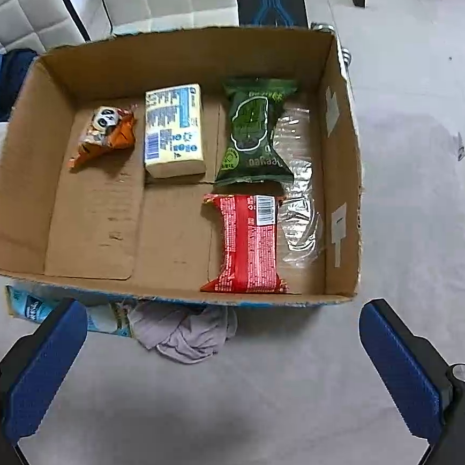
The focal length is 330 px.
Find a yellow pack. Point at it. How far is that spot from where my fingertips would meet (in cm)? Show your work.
Where the fingertips would meet: pixel (226, 298), depth: about 12.9 cm
Yellow pack: pixel (174, 130), depth: about 31.9 cm
Ahead = object depth - fingertip depth = 31.9 - 12.9 = 19.0 cm
Right of the fingertips: about -5.0 cm
Down from the fingertips: about -11.2 cm
Total distance = sqrt(ahead^2 + right^2 + down^2) = sqrt(19.0^2 + (-5.0)^2 + (-11.2)^2) = 22.6 cm
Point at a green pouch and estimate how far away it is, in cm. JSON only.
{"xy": [254, 133], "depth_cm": 30.6}
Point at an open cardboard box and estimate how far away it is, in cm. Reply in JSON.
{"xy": [21, 165], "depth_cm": 29.9}
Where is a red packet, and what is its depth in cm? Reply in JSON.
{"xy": [246, 242], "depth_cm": 29.4}
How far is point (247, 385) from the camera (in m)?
0.286
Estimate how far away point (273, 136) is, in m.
0.355
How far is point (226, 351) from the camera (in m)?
0.299
